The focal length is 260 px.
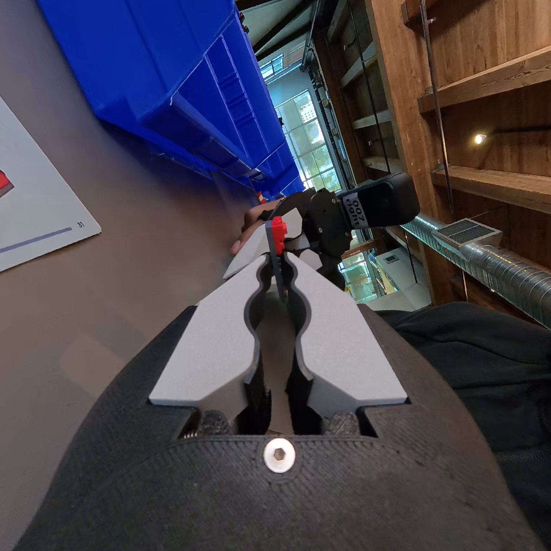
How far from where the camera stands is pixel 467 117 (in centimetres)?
370.4

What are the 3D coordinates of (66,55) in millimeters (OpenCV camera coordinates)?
(-122, -128, 156)

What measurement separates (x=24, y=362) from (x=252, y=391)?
0.251 ft

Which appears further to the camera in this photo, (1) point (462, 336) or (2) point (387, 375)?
(1) point (462, 336)

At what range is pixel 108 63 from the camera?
151mm

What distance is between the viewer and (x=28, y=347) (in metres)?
0.09

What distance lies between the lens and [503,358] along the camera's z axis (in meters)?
0.30

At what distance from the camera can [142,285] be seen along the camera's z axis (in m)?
0.15

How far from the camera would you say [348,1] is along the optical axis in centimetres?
477.7

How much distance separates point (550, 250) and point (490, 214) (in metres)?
0.92

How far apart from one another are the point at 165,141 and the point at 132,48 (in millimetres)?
66

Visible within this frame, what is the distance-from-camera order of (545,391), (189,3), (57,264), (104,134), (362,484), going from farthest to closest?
(545,391) → (104,134) → (189,3) → (57,264) → (362,484)

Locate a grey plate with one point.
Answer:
(276, 267)

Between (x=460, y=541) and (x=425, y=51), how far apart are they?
5.67 metres

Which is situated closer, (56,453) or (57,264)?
(56,453)

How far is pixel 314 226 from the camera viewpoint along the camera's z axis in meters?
0.27

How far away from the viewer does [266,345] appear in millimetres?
289

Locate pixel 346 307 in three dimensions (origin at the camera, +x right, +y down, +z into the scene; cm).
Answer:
(2.6, 1.2, 9.3)
